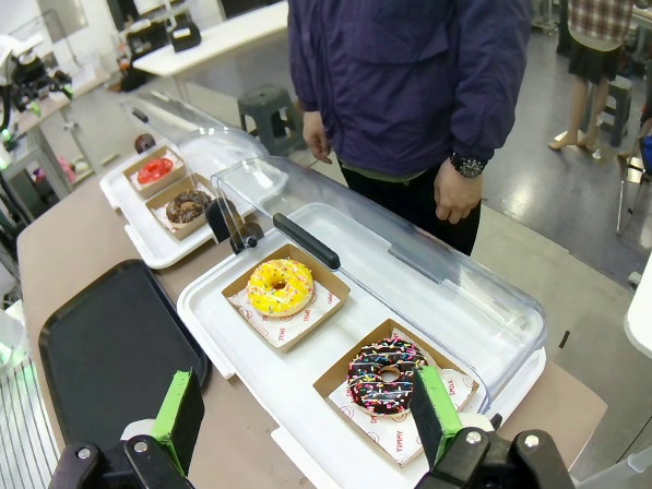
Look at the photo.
the spot at [415, 88] depth from viewpoint (mm)	557
the spot at [528, 102] depth from viewpoint (mm)	2550
the spot at [144, 15] depth from viewpoint (mm)	3336
the spot at [296, 462] depth from viewpoint (mm)	386
the spot at [4, 372] depth from viewpoint (mm)	705
